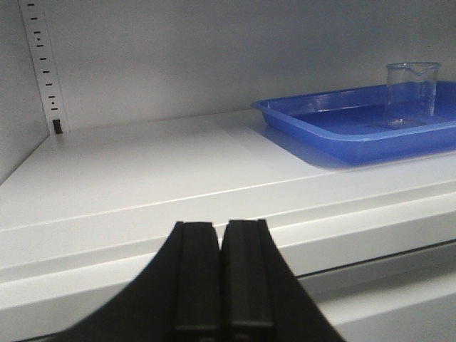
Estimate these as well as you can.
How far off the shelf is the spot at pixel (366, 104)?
0.00 metres

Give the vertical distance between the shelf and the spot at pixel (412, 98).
0.03 metres

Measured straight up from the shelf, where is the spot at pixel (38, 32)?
0.14 metres

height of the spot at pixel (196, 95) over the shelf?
0.02 metres

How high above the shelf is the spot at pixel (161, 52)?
0.10 metres

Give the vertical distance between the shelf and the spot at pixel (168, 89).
0.04 metres

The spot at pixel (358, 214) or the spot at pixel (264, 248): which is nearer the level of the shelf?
The spot at pixel (358, 214)

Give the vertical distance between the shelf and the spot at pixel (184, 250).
0.07 metres

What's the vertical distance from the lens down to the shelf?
0.13 metres

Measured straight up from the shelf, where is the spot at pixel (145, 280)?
0.08 metres

